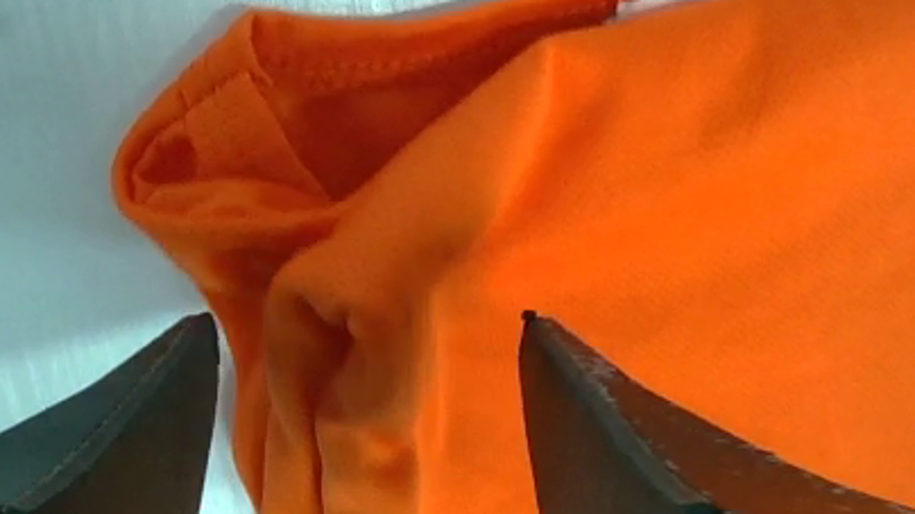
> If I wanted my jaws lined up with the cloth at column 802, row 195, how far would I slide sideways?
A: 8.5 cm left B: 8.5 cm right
B
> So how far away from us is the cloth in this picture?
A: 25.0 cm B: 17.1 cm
B
